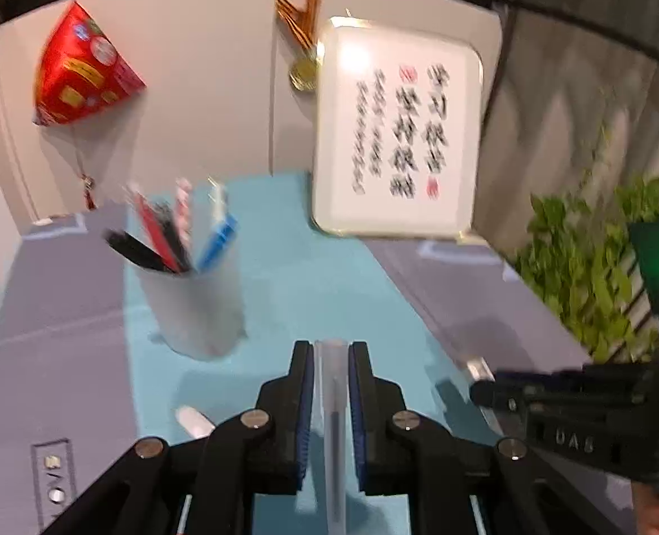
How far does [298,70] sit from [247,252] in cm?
39.4

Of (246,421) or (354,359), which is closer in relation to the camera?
(246,421)

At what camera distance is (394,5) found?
1.700ft

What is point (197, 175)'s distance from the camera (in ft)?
2.06

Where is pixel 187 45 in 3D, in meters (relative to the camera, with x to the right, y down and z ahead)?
(-0.238, -0.368, 0.453)

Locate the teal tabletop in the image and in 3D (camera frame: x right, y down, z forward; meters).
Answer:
(299,264), at (-0.029, -0.003, 0.344)

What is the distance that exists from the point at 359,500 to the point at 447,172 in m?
0.34

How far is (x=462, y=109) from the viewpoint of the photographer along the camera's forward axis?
350mm

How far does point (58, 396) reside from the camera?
202 mm

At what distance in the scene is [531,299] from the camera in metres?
0.34

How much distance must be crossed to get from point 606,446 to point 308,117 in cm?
67.3

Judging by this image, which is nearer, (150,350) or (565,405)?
(565,405)

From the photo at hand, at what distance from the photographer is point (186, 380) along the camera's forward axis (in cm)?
23.8

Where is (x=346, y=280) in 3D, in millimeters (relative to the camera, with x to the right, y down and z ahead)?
(16, 12, 334)

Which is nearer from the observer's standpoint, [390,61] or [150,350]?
[150,350]

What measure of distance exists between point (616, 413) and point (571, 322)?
0.59 metres

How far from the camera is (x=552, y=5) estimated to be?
1.499 ft

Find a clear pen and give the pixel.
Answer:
(335, 460)

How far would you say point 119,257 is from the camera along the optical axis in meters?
0.33

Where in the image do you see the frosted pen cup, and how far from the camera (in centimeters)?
(191, 303), 20.9 centimeters
